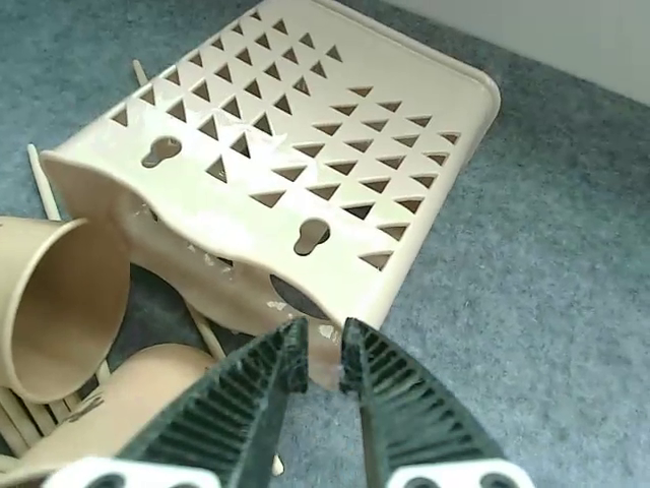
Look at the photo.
lens-to-surface at x=553, y=43 distance	341mm
the surface at x=539, y=35 z distance from camera	341mm
the surface at x=564, y=135 depth value	321mm
measured depth of the surface at x=207, y=219	170mm
